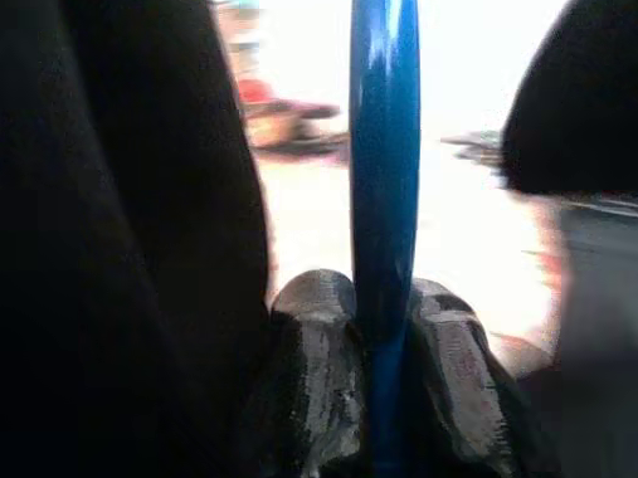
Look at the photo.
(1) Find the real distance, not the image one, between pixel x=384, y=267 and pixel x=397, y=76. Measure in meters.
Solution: 0.027 m
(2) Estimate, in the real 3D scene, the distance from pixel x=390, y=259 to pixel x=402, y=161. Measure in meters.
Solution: 0.014 m
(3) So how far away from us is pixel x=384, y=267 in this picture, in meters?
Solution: 0.071 m
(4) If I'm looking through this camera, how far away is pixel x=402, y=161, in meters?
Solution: 0.070 m
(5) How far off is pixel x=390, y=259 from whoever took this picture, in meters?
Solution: 0.071 m
